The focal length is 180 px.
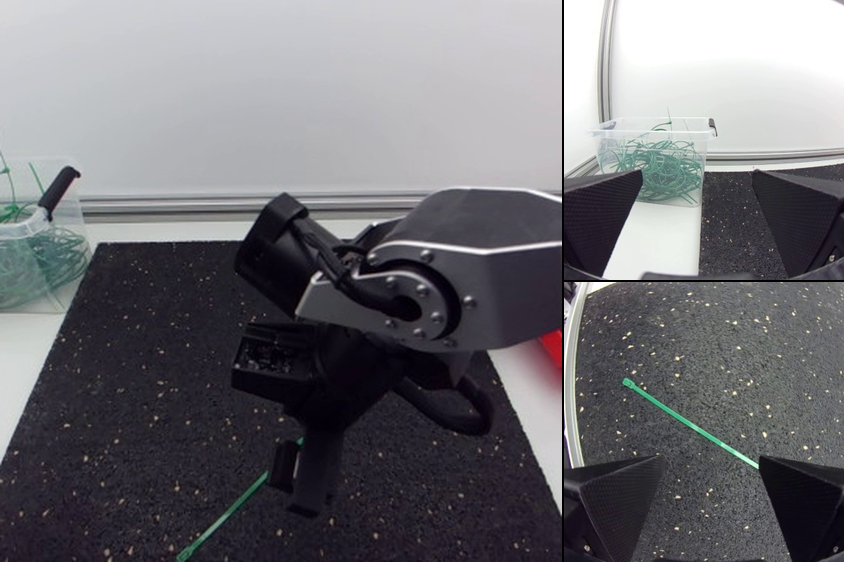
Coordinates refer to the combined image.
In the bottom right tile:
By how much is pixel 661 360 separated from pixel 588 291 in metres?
0.256

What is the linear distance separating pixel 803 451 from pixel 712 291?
0.849 feet

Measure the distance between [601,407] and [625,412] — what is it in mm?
37

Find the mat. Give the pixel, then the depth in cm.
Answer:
[783, 360], 20.2 cm

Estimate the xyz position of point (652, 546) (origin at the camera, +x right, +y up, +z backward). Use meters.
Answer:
(-0.071, -0.166, -0.186)

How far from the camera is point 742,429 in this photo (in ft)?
0.644

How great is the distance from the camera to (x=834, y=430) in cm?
19.4

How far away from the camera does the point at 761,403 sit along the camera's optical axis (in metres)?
0.198

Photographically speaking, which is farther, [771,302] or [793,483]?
[771,302]

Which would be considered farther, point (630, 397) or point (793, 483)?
point (630, 397)

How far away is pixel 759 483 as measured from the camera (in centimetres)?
19.2

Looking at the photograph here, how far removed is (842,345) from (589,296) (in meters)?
0.457

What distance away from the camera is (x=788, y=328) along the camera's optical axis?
0.675 feet

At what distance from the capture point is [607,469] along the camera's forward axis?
0.062 metres

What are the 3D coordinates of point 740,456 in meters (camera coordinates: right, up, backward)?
(0.040, -0.039, -0.194)

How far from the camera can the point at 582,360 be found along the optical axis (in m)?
0.206

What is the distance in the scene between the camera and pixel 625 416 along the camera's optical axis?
0.654ft
